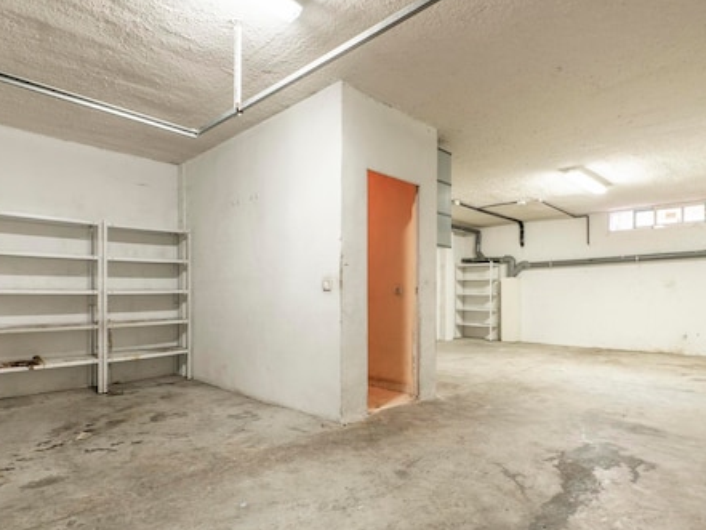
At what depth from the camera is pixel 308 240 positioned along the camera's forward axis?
11.7ft

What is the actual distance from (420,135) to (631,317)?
6.45 m

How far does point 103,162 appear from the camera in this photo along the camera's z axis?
15.9ft

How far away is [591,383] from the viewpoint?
4.94 meters

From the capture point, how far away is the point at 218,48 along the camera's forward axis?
2888 millimetres

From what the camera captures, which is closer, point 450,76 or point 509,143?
point 450,76

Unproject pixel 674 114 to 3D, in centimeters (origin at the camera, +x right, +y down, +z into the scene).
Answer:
(295, -138, 393)

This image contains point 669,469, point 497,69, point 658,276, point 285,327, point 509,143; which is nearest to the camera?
point 669,469

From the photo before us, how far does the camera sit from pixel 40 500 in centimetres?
208

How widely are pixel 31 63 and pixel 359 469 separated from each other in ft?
11.6

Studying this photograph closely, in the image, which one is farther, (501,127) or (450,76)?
(501,127)

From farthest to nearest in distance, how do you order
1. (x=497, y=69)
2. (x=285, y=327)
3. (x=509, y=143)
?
1. (x=509, y=143)
2. (x=285, y=327)
3. (x=497, y=69)

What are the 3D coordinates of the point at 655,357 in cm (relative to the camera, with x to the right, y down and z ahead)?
(501, 154, 706)

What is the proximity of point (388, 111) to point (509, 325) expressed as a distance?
705 cm

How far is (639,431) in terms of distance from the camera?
3216mm

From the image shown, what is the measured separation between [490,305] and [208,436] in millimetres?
7654

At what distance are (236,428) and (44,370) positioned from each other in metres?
2.63

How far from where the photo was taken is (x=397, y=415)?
138 inches

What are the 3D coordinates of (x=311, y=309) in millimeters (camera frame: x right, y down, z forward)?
(-346, 373, 3534)

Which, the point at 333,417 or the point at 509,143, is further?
the point at 509,143

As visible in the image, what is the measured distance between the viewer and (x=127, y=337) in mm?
4938

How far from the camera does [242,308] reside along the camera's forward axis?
4.30 meters

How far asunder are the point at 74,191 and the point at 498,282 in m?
8.25
